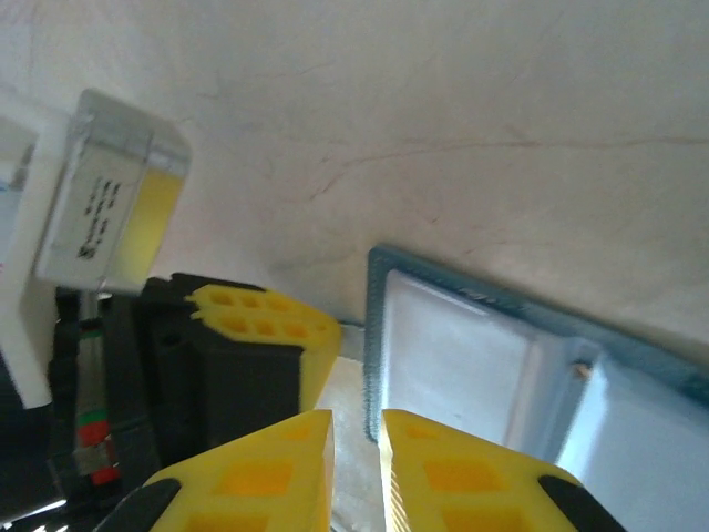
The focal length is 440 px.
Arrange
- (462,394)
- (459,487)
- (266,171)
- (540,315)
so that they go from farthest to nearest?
1. (266,171)
2. (462,394)
3. (540,315)
4. (459,487)

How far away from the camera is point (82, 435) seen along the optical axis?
100 mm

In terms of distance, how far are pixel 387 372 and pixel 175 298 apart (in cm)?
8.5

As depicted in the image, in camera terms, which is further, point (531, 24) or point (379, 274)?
point (379, 274)

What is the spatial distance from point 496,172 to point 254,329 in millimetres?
95

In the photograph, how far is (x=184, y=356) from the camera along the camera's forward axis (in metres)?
0.13

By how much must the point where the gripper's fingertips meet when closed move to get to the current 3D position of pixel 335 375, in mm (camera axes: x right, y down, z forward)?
(-9, 19, 125)

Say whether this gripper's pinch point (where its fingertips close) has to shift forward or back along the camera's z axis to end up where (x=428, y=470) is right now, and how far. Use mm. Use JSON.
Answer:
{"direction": "back", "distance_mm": 26}

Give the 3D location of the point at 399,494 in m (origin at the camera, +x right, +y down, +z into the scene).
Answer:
(0.007, 0.033, 0.063)

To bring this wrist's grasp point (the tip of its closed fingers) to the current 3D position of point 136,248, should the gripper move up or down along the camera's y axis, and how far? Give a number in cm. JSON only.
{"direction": "up", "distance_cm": 4.0}

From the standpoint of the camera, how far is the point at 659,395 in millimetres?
103

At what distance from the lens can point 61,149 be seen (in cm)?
9.1

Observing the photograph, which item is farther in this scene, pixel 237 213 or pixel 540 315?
pixel 237 213

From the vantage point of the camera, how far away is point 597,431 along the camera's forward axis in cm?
11.5

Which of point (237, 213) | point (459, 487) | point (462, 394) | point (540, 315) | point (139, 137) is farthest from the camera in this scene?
point (237, 213)

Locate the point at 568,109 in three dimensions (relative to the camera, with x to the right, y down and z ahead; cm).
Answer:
(5.3, -3.8, 10.4)

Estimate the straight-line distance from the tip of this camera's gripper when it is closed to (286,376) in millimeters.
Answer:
61

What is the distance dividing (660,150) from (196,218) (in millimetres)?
223

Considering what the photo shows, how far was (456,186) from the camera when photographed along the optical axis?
132 millimetres

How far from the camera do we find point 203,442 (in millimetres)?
147

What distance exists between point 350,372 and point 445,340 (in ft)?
0.24

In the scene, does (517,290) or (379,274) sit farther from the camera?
(379,274)

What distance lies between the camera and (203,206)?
241 mm

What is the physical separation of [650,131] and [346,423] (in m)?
0.19

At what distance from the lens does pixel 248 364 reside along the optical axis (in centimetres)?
14.0

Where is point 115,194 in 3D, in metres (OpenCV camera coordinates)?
(-0.053, -0.017, 0.098)

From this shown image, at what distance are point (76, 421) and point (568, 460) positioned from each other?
136 mm
